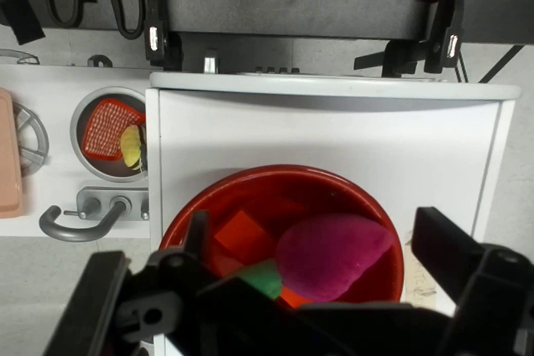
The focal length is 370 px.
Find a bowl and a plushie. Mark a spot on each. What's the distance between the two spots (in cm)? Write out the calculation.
Bowl: pixel (282, 179), depth ≈ 23.2 cm
Plushie: pixel (328, 256), depth ≈ 22.3 cm
Gap across the image ≈ 5.4 cm
Depth gap = 23.2 − 22.3 = 0.9 cm
Total distance = √(gap across the image² + depth gap²) = √(5.4² + 0.9²) = 5.5 cm
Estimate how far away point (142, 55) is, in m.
1.025
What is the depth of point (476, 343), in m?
0.071
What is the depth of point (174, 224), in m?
0.223
